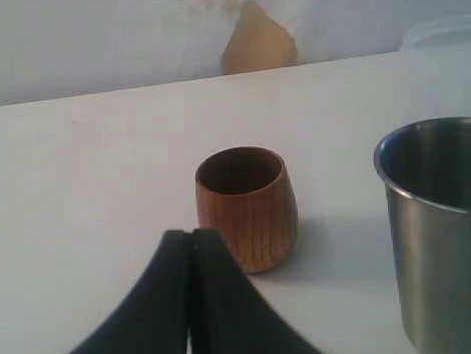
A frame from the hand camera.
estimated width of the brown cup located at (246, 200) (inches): 3
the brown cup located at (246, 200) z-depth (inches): 13
